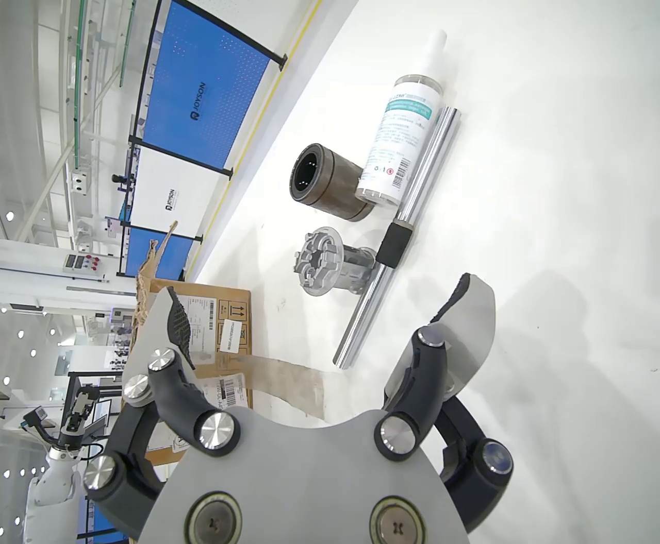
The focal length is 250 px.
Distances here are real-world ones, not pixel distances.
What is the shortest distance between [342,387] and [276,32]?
117.13 inches

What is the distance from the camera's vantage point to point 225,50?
2.166 m

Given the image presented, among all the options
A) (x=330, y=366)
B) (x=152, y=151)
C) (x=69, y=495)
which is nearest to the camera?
(x=330, y=366)

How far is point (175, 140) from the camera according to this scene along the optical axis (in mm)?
2751

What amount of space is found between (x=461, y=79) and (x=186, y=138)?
328.5 cm

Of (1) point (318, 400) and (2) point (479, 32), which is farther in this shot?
(1) point (318, 400)

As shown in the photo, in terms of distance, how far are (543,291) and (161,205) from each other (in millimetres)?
4038

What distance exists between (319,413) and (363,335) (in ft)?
0.337

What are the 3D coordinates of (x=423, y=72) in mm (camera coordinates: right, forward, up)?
(83, 176, 149)

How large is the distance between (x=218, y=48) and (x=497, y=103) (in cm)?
291.6

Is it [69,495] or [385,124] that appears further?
[69,495]

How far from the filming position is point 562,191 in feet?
0.420

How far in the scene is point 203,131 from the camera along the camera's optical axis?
2.730 metres

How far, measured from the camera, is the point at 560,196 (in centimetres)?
12.9

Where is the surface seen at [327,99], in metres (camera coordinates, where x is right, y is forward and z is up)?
(0.017, 0.337, 0.237)

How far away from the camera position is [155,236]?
3759 millimetres

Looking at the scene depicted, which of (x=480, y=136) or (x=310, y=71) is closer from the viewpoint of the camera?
(x=480, y=136)

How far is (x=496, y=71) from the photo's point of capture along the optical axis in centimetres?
16.4

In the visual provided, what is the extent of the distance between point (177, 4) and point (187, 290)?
2.784m

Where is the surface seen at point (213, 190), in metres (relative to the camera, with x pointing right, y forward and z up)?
(-1.392, 3.384, 1.061)

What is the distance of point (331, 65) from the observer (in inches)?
13.47

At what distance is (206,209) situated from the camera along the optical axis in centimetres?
361.2

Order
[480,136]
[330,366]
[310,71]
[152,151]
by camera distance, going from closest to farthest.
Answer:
1. [480,136]
2. [330,366]
3. [310,71]
4. [152,151]
